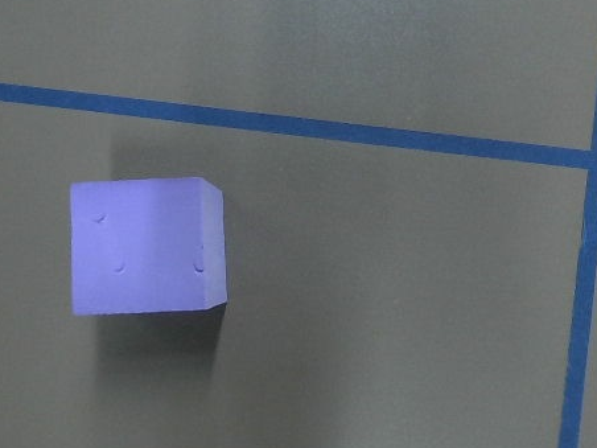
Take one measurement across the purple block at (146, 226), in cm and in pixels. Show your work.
Physical span ~ 5.9 cm
Edge pixels: (144, 180), (150, 311)
Apparent span = sqrt((150 - 144)**2 + (311 - 180)**2) = 131 px
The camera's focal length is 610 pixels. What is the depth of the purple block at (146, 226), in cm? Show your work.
Depth = focal length * physical span / apparent span = 610 * 5.9 / 131 = 27.5 cm
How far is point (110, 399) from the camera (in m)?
0.331
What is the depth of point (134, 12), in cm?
34.4
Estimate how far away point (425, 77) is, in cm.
33.3
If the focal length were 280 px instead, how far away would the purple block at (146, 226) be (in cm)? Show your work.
Depth = focal length * physical span / apparent span = 280 * 5.9 / 131 = 12.6 cm
